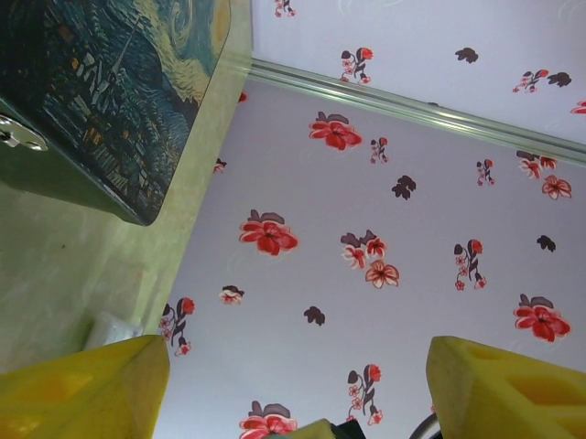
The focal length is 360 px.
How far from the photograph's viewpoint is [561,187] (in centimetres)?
81.4

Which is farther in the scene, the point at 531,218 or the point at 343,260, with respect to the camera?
the point at 531,218

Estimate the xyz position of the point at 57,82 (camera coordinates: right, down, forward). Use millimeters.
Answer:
(-78, -45, 118)

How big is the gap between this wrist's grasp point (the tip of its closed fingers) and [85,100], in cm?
11.5

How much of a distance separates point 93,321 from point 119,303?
53 millimetres

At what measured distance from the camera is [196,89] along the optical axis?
24.4 cm

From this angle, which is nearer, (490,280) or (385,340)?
(385,340)

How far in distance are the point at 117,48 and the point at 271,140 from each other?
65.1 centimetres

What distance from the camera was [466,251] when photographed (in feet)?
2.482

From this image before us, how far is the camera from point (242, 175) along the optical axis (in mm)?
759

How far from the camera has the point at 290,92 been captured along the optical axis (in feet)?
2.705

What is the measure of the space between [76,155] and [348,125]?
2.398 ft

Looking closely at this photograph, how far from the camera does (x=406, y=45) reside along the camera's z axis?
673mm

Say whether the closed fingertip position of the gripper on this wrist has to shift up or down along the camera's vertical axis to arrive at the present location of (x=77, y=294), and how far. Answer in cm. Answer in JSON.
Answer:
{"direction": "down", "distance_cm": 3.8}

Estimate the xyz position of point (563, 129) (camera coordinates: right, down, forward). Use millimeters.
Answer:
(593, -197, 780)

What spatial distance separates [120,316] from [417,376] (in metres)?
0.543

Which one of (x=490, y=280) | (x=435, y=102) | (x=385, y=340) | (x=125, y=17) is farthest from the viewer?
(x=435, y=102)

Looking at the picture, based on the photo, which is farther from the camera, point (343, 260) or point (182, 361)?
point (343, 260)

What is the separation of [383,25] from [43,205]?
2.037 feet

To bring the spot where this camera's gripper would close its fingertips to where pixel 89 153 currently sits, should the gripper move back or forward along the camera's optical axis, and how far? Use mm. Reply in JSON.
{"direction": "forward", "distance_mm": 49}

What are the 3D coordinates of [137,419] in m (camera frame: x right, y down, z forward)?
(-0.034, 0.043, 0.077)

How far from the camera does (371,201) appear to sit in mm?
768

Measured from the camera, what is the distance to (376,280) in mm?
724

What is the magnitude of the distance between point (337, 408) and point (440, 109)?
0.664 meters

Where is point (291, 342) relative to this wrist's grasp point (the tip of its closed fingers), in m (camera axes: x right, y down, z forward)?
(-0.004, 0.203, 0.583)

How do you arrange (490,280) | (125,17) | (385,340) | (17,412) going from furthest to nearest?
(490,280), (385,340), (125,17), (17,412)

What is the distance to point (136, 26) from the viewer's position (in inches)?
6.06
